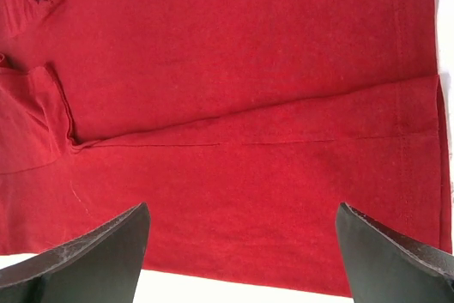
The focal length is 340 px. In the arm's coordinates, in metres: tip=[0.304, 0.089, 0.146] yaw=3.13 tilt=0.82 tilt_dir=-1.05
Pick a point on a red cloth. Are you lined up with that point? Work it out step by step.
Red cloth: pixel (244, 97)
Going straight down, the gripper lands at: (323, 166)
Gap right in the image ≈ -0.071 m
Gap up in the image ≈ 0.054 m
Image right, in the arm's axes = (cos(yaw), sin(yaw)) = (cos(3.13), sin(3.13)) = (-1.000, 0.012)
Image up, in the arm's axes = (-sin(yaw), cos(yaw)) = (-0.012, -1.000)
Move = gap right × image right + gap up × image up = -0.071 × (-1.000, 0.012) + 0.054 × (-0.012, -1.000) = (0.070, -0.055) m
New position = tip + move = (0.304, 0.089) + (0.070, -0.055) = (0.374, 0.034) m
Distance to move = √(0.070² + (-0.055)²) = 0.089 m
Lined up (within 0.02 m)? 0.089 ≥ 0.02, so no
